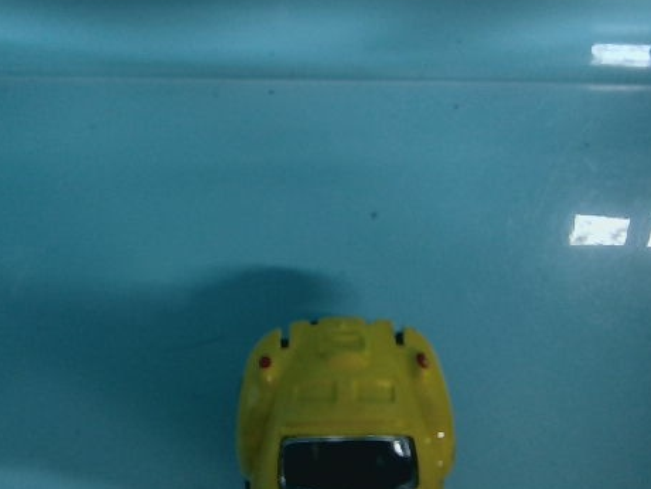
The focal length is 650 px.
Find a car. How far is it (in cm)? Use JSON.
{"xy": [344, 464], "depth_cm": 11.5}
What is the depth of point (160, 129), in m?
0.160
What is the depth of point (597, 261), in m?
0.165
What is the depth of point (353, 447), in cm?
11.6
